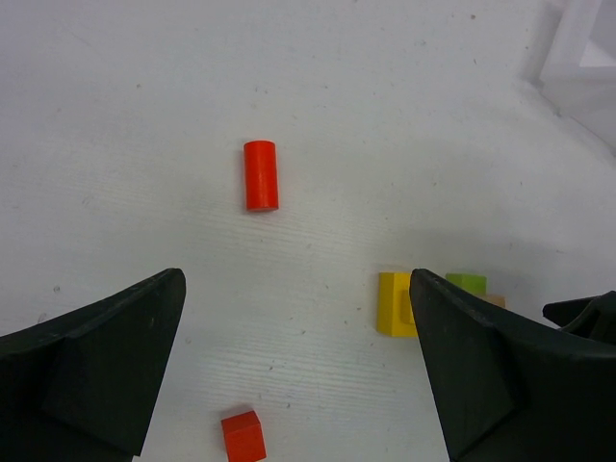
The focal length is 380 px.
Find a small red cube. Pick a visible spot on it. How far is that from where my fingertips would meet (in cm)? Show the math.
Where the fingertips would meet: at (293, 296), depth ≈ 14.8 cm
Small red cube: at (243, 436), depth ≈ 25.2 cm
Forward = object depth - fingertip depth = 25.2 - 14.8 = 10.4 cm
Right of the fingertips ≈ -4.0 cm
Down from the fingertips ≈ 11.3 cm
Total distance = √(forward² + right² + down²) = √(10.4² + (-4.0)² + 11.3²) = 15.9 cm
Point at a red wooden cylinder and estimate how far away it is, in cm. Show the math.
Pixel: (261, 175)
Edges: (259, 140), (262, 210)
Size in pixels = √((262 - 259)² + (210 - 140)²) = 70 px
Physical size ≈ 5.2 cm
Distance from the camera = focal length · physical size / size in pixels = 380 · 5.2 / 70 = 28.2 cm
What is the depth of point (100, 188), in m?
0.259
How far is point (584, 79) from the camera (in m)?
0.346
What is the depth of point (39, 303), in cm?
24.2
